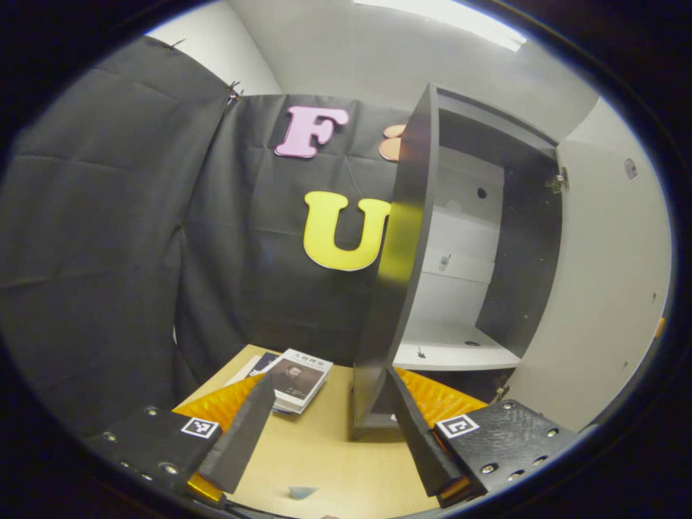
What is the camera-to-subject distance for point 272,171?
34.05 inches

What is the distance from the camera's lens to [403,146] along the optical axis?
0.614 m

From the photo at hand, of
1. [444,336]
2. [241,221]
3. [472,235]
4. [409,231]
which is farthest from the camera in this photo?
[241,221]

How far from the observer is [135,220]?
530 millimetres

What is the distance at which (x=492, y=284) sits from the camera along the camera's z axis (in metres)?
0.645

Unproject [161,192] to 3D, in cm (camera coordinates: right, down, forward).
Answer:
(-67.4, -28.9, 61.7)

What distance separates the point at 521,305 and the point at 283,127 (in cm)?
118.1

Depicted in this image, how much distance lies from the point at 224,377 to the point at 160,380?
393 millimetres

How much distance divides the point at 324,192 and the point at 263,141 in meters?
0.405

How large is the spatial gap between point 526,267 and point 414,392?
1.973 feet

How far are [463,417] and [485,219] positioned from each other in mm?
758

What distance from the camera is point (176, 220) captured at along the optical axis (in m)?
0.715

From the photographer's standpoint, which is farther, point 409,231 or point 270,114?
point 270,114

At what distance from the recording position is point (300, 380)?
0.566 m

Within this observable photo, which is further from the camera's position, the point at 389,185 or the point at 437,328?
the point at 389,185

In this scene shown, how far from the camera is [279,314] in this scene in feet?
2.804

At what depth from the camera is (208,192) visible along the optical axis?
78.7 centimetres

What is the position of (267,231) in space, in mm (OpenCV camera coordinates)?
(-302, -124, 852)

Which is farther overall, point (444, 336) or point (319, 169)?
point (319, 169)

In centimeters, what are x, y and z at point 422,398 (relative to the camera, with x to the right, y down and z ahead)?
(4.4, 8.6, 10.0)

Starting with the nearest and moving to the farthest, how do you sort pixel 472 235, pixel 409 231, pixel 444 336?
pixel 409 231, pixel 444 336, pixel 472 235

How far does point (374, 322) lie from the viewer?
1.868 feet

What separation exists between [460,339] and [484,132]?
0.618m
